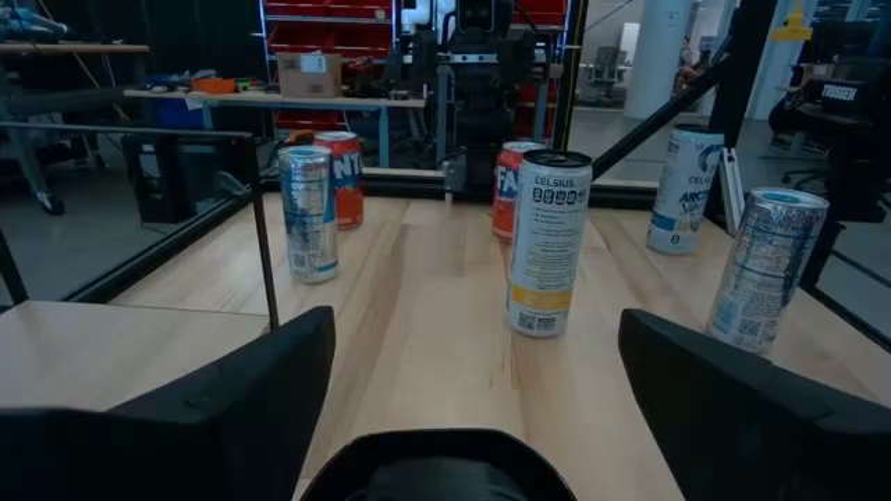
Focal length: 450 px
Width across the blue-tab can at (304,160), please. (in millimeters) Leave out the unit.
49
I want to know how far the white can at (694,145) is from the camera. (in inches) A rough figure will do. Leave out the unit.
21
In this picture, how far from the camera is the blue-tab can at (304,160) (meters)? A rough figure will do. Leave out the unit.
0.44
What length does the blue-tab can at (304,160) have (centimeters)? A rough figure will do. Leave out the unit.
14
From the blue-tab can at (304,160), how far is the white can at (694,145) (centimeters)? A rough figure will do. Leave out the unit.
44
